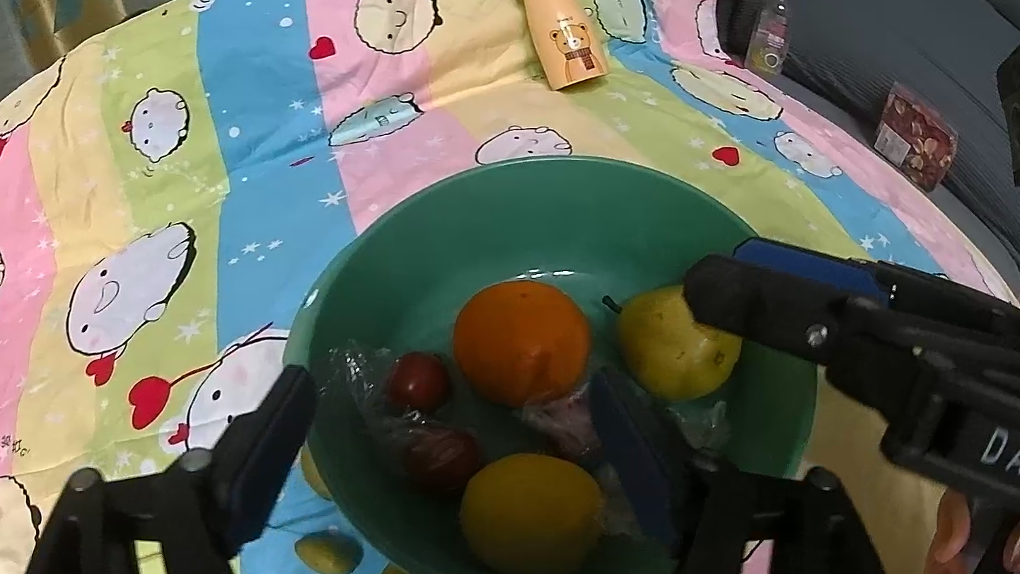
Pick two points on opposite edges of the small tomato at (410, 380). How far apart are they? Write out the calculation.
Physical size ≈ 3.1 cm
Opposite edges: (388, 376), (451, 388)
Apparent size = sqrt((451 - 388)^2 + (388 - 376)^2) = 64 px
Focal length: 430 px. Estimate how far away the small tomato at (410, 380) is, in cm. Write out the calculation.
Depth = focal length * physical size / apparent size = 430 * 3.1 / 64 = 20.8 cm
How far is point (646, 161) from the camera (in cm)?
32.9
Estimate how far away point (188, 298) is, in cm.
29.1
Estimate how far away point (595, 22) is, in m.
0.46
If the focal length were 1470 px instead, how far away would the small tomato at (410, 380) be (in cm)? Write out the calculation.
Depth = focal length * physical size / apparent size = 1470 * 3.1 / 64 = 71.2 cm
